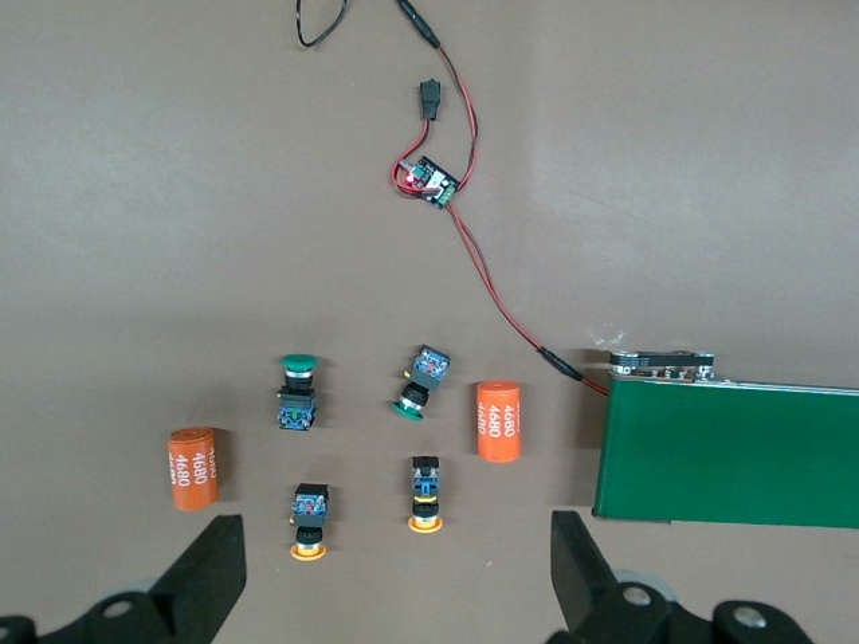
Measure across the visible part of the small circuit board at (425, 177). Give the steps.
Physical span: about 5.0 cm
Edge pixels: (412, 167), (450, 196)
Apparent span = sqrt((450 - 412)^2 + (196 - 167)^2) = 48 px
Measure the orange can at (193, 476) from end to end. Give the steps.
Physical span: about 8.6 cm
Edge pixels: (189, 428), (196, 509)
Apparent span = sqrt((196 - 189)^2 + (509 - 428)^2) = 81 px
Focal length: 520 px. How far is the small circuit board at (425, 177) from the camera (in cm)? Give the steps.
Depth = focal length * physical span / apparent span = 520 * 5.0 / 48 = 54.2 cm
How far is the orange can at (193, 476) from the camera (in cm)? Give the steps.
Depth = focal length * physical span / apparent span = 520 * 8.6 / 81 = 55.2 cm
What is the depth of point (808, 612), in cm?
64.8
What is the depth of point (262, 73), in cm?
53.3
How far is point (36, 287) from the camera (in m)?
0.556
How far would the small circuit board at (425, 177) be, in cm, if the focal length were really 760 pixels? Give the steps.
Depth = focal length * physical span / apparent span = 760 * 5.0 / 48 = 79.2 cm
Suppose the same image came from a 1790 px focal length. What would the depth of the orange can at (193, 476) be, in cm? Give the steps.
Depth = focal length * physical span / apparent span = 1790 * 8.6 / 81 = 190.0 cm
